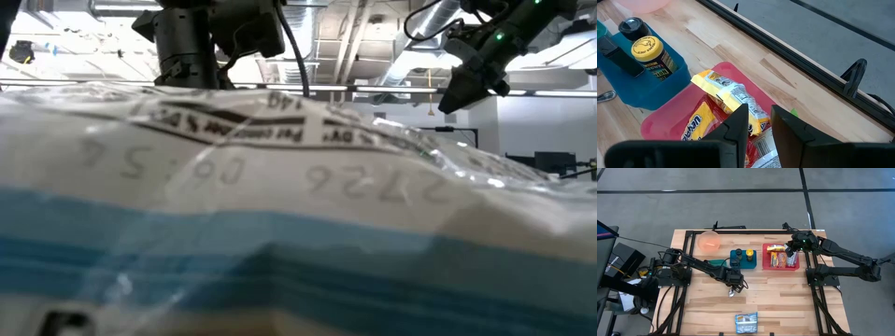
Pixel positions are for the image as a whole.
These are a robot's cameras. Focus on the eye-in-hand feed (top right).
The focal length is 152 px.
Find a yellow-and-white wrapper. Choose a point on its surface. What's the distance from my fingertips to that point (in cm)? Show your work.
Where the fingertips would meet: pixel (761, 110), depth ≈ 10.9 cm
Yellow-and-white wrapper: pixel (729, 95), depth ≈ 19.7 cm
Forward = object depth − fingertip depth = 19.7 − 10.9 = 8.8 cm
Right of the fingertips ≈ -3.2 cm
Down from the fingertips ≈ -0.6 cm
Total distance = √(forward² + right² + down²) = √(8.8² + (-3.2)² + (-0.6)²) = 9.4 cm
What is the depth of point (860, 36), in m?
1.544
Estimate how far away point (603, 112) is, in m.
0.319
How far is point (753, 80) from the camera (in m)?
0.347
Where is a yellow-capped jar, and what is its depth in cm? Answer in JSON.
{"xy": [649, 52], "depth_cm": 24.8}
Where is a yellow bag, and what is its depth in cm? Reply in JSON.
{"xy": [696, 122], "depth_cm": 21.6}
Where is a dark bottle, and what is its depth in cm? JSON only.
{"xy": [631, 27], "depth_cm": 28.4}
